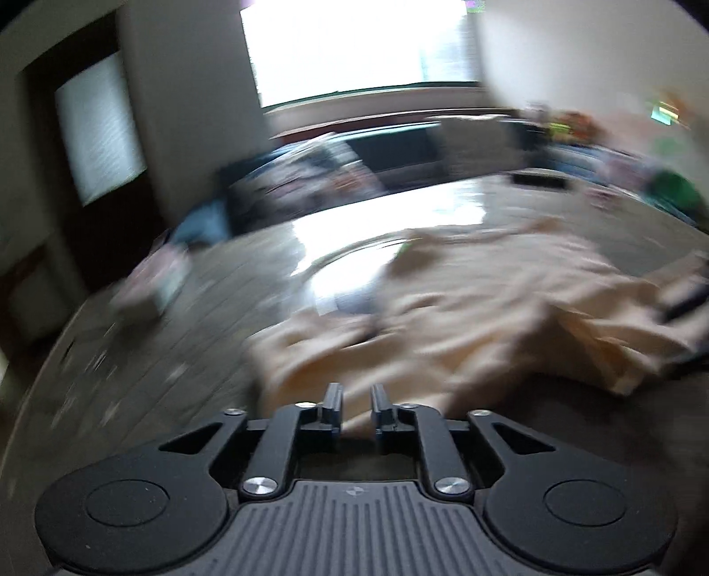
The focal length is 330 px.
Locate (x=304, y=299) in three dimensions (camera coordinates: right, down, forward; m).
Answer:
(-0.059, -0.014, 0.366)

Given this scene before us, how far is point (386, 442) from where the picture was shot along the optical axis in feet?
0.314

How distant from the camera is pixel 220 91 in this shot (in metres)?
1.466

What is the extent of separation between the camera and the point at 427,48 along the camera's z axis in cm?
221.1

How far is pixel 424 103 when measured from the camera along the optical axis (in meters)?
2.378

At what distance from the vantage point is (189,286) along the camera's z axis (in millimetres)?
450

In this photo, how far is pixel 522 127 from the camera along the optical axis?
1.926m

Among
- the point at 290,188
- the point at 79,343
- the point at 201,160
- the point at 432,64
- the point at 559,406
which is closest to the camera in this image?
the point at 559,406

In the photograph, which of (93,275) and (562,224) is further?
(93,275)

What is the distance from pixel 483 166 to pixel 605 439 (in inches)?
80.87

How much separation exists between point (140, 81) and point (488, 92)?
284.7 cm

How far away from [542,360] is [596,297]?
122 millimetres

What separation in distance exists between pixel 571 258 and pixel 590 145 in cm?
220.4

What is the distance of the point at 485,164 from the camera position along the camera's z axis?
1839 mm

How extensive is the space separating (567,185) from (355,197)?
3.640 ft

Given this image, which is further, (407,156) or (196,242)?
(407,156)

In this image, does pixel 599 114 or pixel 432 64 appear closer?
pixel 599 114

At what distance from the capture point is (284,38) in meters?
1.892

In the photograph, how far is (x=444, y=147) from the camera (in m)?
1.829

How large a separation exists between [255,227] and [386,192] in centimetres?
77.7

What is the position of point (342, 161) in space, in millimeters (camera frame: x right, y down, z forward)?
(-76, -788, 1607)

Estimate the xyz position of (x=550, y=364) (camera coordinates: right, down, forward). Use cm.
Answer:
(14.0, 3.8, 20.9)

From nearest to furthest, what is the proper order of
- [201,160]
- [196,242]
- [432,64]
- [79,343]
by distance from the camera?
1. [79,343]
2. [196,242]
3. [201,160]
4. [432,64]
